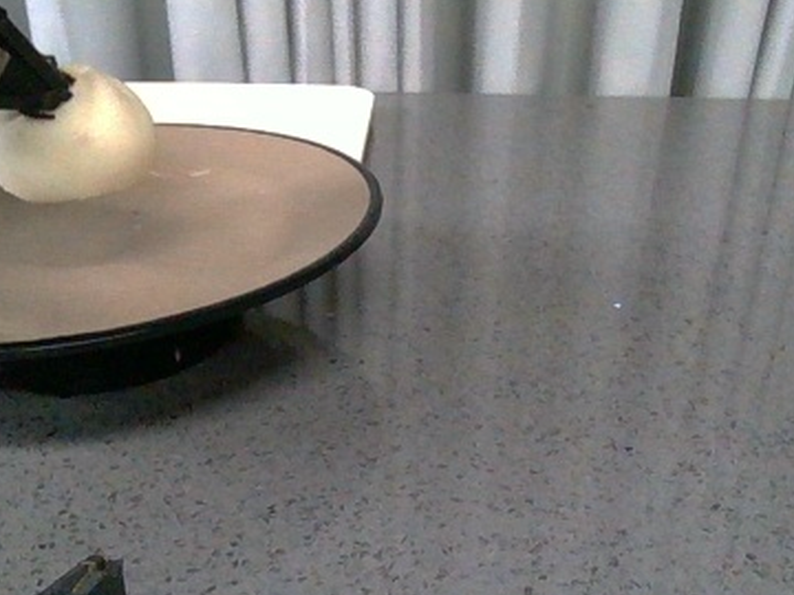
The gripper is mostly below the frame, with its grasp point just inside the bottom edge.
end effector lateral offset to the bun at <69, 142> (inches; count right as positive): -5
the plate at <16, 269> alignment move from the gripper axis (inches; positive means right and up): -6, -3
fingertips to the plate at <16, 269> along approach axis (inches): 10
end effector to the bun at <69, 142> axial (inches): 10
